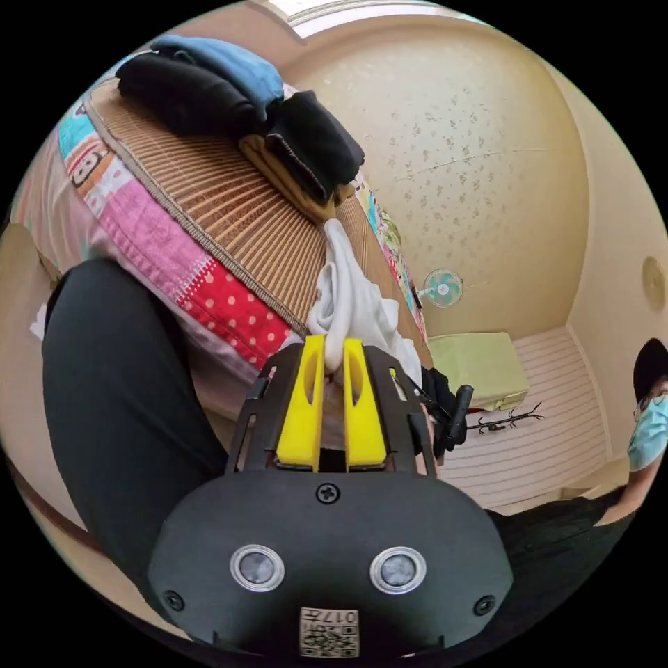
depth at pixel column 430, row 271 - 6 ft
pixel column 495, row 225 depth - 4 ft
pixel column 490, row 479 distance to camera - 5 ft
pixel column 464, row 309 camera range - 7 ft
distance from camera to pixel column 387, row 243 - 4 ft
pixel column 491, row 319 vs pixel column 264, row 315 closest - Pixel column 264, row 315
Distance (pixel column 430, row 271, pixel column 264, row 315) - 6 ft
